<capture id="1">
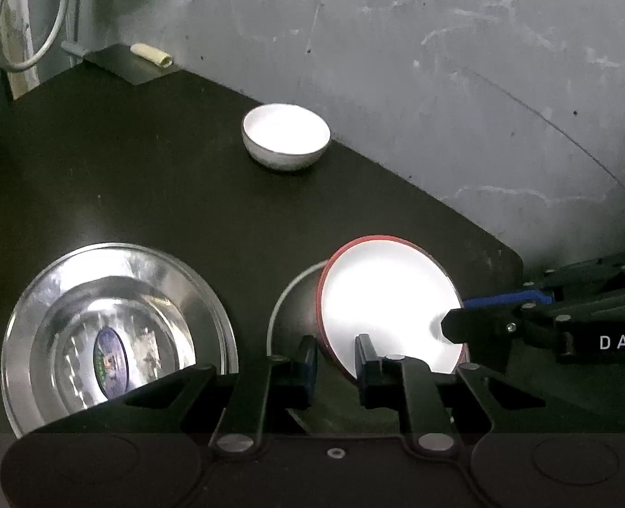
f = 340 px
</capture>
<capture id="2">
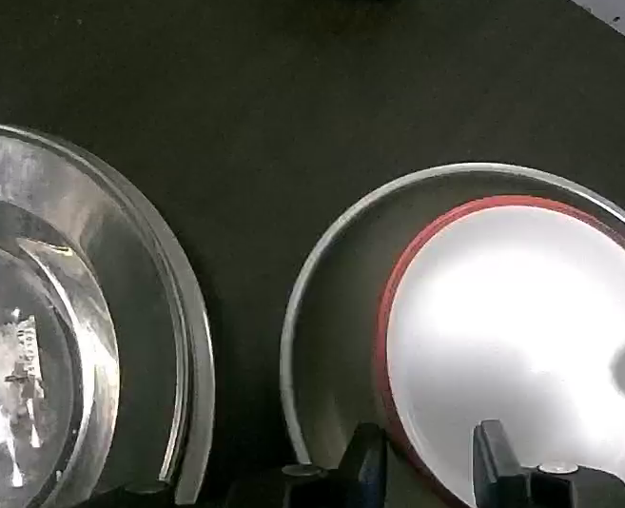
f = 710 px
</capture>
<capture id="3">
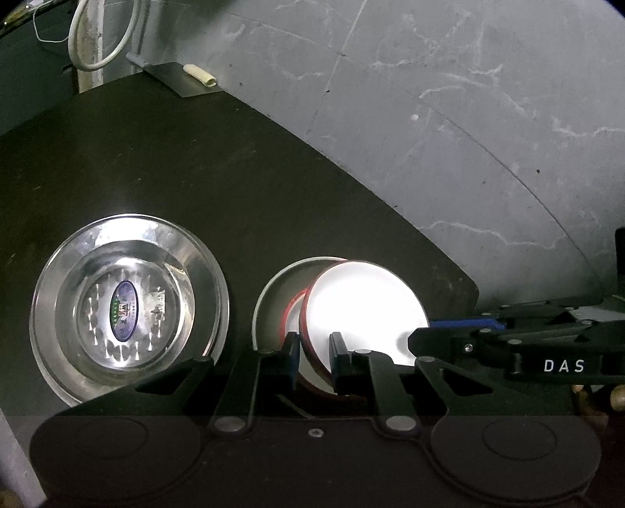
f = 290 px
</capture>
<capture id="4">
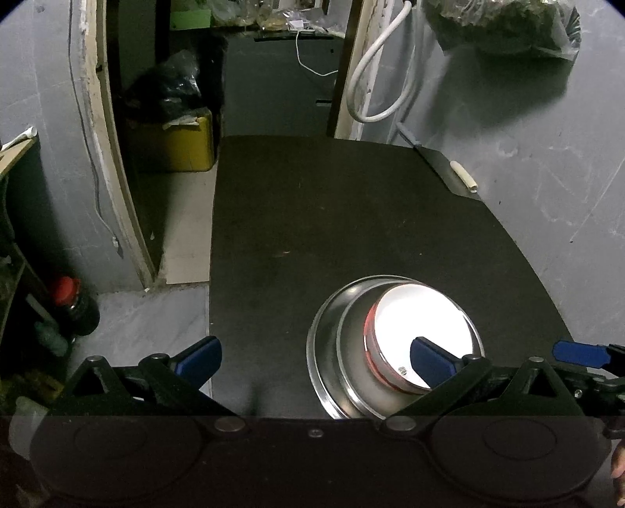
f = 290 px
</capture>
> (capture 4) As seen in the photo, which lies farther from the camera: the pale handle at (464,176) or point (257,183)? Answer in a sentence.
Checking the pale handle at (464,176) against point (257,183), the farther from the camera turns out to be the pale handle at (464,176).
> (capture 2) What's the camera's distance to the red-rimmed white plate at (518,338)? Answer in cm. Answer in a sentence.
Relative to the camera, the red-rimmed white plate at (518,338) sits at a depth of 17.5 centimeters.
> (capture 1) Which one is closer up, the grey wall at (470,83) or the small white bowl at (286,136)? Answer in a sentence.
Of the grey wall at (470,83) and the small white bowl at (286,136), nearest the camera position is the grey wall.
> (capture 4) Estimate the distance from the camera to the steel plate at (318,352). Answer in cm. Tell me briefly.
The steel plate at (318,352) sits 21.1 centimeters from the camera.
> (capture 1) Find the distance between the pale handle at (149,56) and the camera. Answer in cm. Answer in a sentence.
The pale handle at (149,56) is at a depth of 39.2 centimeters.
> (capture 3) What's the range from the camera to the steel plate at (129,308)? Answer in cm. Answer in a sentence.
The camera sees the steel plate at (129,308) at a depth of 18.8 centimeters.
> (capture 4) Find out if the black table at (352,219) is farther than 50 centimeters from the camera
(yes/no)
no
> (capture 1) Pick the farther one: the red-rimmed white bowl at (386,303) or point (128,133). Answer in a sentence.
Comparing the red-rimmed white bowl at (386,303) with point (128,133), the object at greater depth is point (128,133).
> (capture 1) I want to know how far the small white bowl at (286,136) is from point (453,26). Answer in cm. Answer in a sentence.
distance from the small white bowl at (286,136) to point (453,26) is roughly 19.3 centimeters
